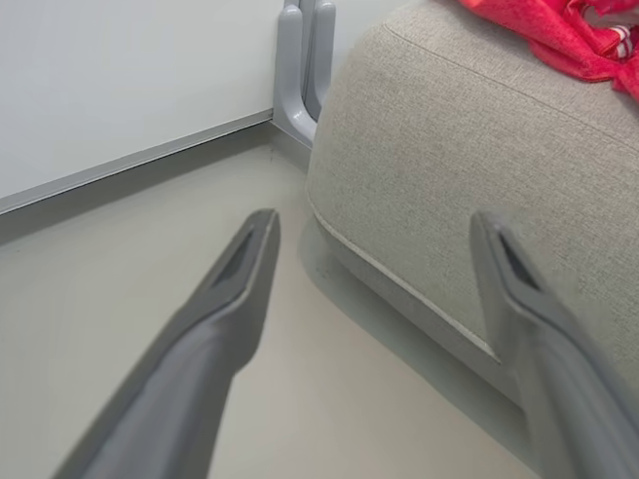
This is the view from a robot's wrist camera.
| distant one of the spot at (x=311, y=473), the seat at (x=614, y=207) | The spot at (x=311, y=473) |
| the grey metal post at (x=307, y=12) vs the spot at (x=588, y=375) depth delta | 0.603 metres |
| the spot at (x=0, y=273)–the seat at (x=614, y=207) distance | 0.610 metres |
| estimated 3D distance, the grey metal post at (x=307, y=12) to the spot at (x=14, y=172) | 0.430 metres |
| which nearer the spot at (x=438, y=266) or the spot at (x=593, y=375) | The spot at (x=593, y=375) |
